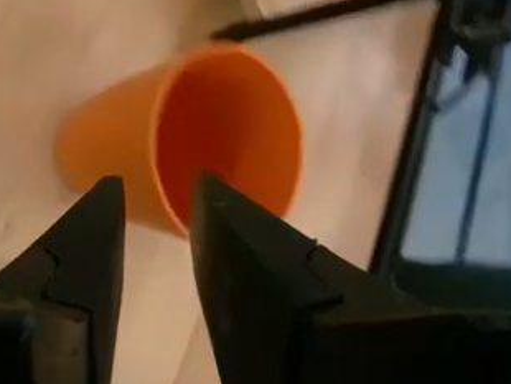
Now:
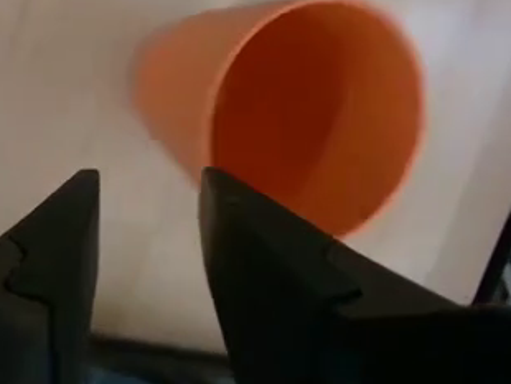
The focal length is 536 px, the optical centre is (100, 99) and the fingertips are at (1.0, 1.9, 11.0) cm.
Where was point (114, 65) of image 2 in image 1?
[40, 138]
